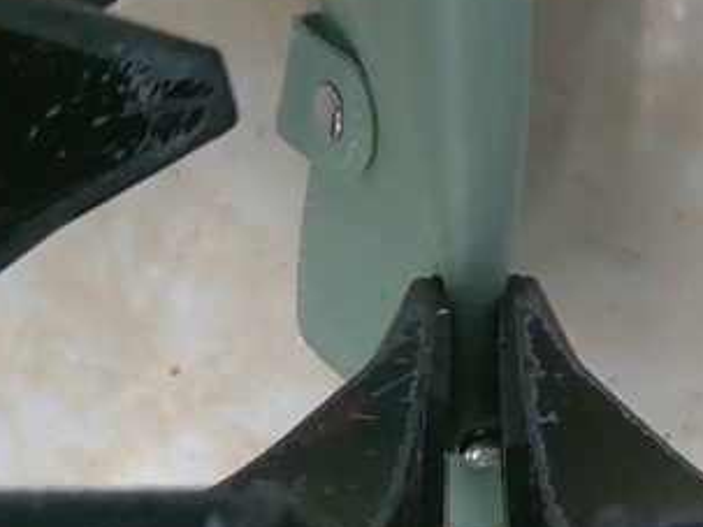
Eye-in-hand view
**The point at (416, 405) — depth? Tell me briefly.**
I'd estimate 9.7 centimeters.

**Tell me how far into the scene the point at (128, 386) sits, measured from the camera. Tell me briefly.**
Roughly 23.8 centimeters from the viewpoint.

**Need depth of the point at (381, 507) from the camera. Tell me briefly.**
The camera is 7.3 centimeters from the point at (381, 507).

